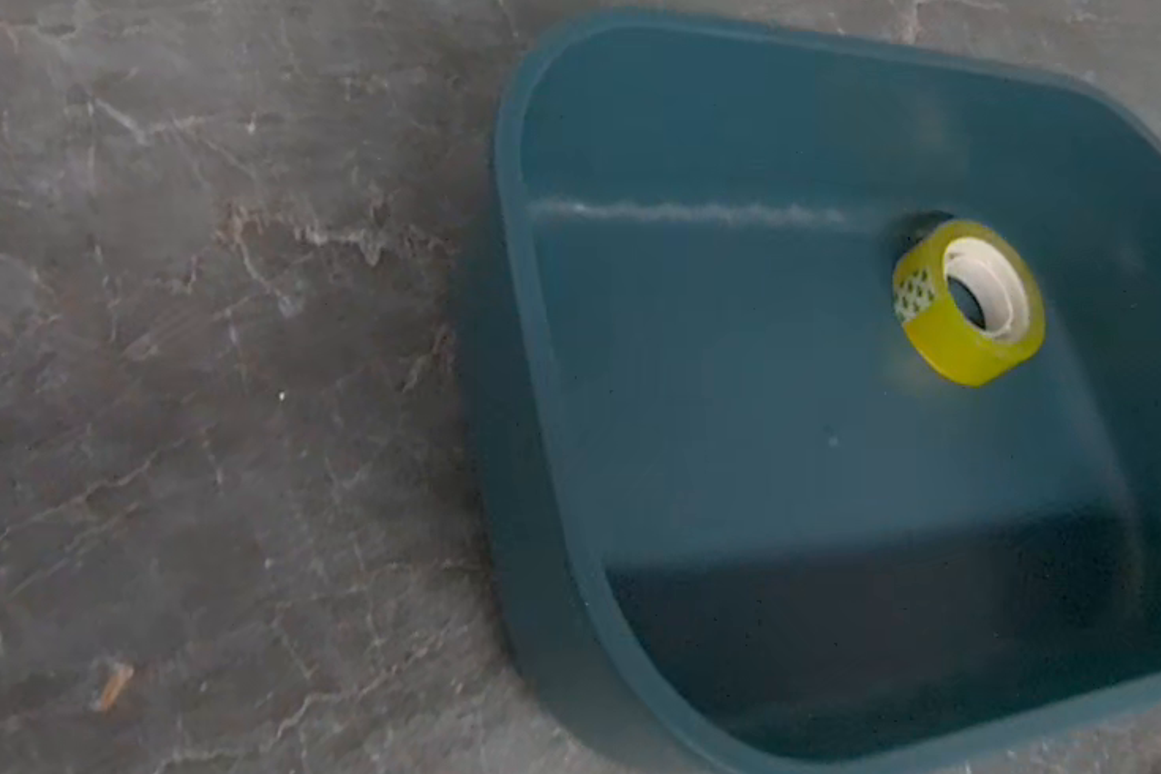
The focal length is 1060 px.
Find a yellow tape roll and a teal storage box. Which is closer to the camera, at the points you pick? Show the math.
Yellow tape roll: at (965, 259), depth ≈ 35.2 cm
Teal storage box: at (839, 575), depth ≈ 28.8 cm
Comparison: 28.8 < 35.2
Answer: teal storage box
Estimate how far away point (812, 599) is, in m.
0.281
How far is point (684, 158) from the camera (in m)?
0.298
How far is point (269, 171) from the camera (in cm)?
26.3
